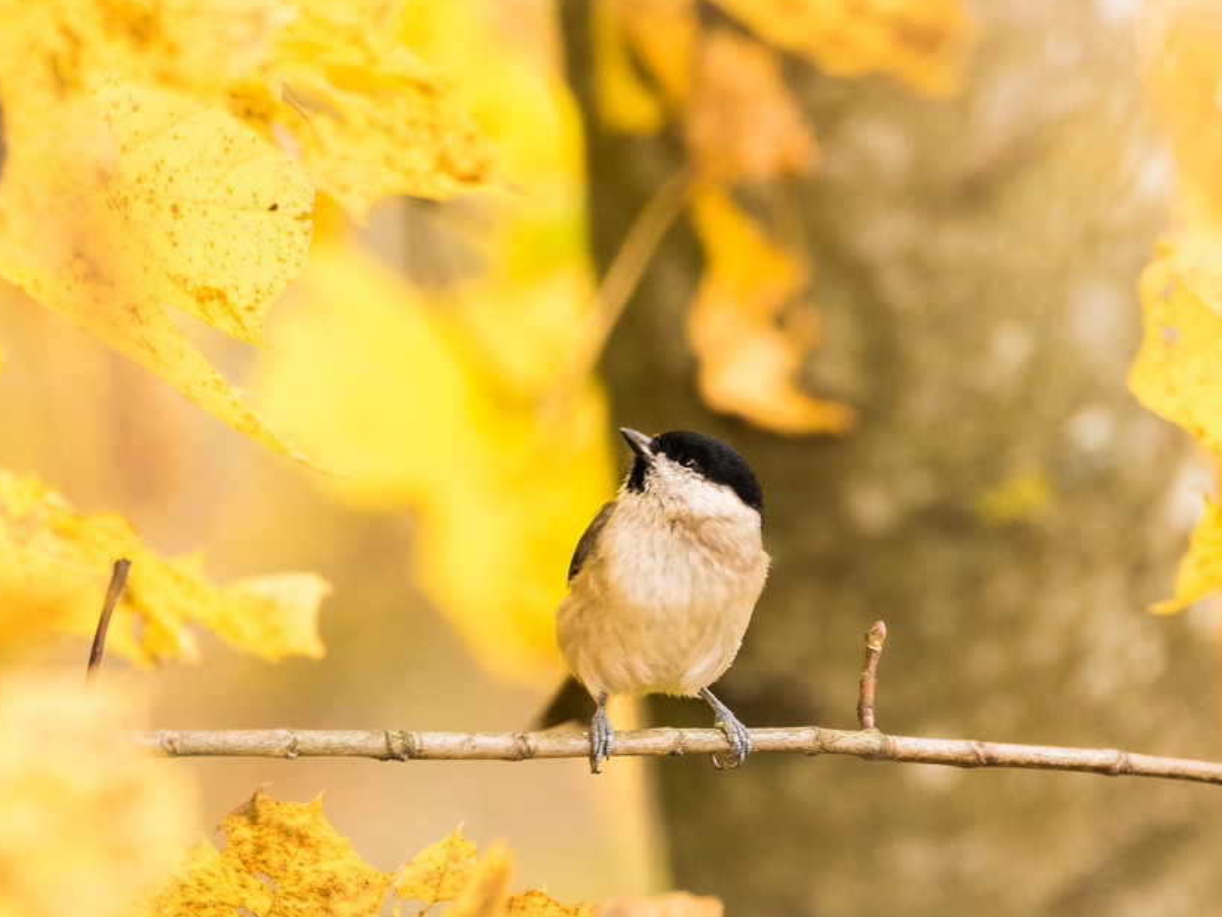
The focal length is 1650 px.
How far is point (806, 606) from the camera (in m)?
0.36
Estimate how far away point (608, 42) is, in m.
0.38
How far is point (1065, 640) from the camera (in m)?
0.36
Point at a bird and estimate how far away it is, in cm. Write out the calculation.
Location: (662, 585)
Opposite edges: (598, 770), (711, 439)
Span in pixels = √((711 − 598)² + (770 − 439)²) = 350 px
Actual span ≈ 7.5 cm
Distance from the camera = focal length × actual span ÷ span in pixels = 1650 × 7.5 ÷ 350 = 35.4 cm
